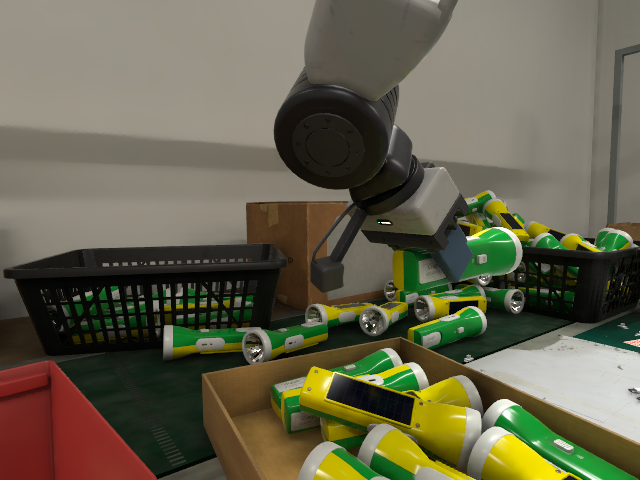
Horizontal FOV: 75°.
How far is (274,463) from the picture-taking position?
0.419m

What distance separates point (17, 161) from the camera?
1.057 metres

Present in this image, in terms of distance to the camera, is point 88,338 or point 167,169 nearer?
point 88,338

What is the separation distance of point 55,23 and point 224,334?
95.6 centimetres

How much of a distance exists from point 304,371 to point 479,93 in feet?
6.643

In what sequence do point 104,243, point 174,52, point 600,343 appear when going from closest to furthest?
1. point 600,343
2. point 104,243
3. point 174,52

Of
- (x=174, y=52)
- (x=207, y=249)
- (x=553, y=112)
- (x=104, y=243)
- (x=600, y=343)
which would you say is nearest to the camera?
(x=600, y=343)

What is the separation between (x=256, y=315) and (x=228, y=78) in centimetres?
89.8

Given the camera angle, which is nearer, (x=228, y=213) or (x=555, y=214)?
(x=228, y=213)

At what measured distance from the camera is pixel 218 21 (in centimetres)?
133.4

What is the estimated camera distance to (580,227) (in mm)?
2912

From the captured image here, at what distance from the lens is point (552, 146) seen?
8.585ft

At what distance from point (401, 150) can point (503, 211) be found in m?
0.878

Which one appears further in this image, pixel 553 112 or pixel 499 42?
pixel 553 112

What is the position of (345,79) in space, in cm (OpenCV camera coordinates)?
(1.7, -10.8, 28.3)

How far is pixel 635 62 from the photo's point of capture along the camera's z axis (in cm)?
270.8

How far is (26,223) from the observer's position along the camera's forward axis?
1076 mm

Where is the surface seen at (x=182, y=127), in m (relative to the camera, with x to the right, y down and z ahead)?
(-0.422, -0.345, 1.289)

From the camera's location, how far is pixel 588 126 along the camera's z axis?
288.7 centimetres

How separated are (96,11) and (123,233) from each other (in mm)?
605

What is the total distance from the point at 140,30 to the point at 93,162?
40.5 centimetres

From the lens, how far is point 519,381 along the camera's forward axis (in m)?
0.614

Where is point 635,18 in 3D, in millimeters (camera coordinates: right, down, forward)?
(2023, -1420, 2695)
